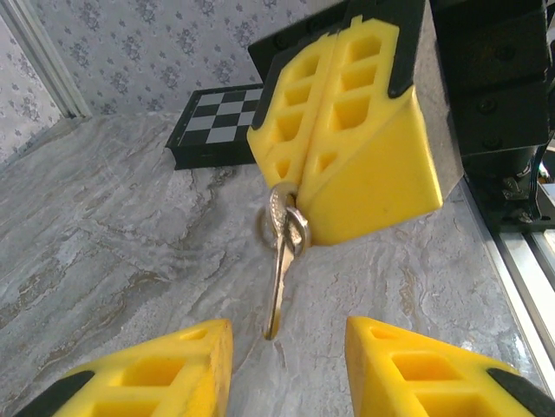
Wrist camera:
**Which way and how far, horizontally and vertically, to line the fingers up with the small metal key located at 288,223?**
right 0.0 centimeters, up 3.5 centimeters

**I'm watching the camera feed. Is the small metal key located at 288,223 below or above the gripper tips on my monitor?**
above

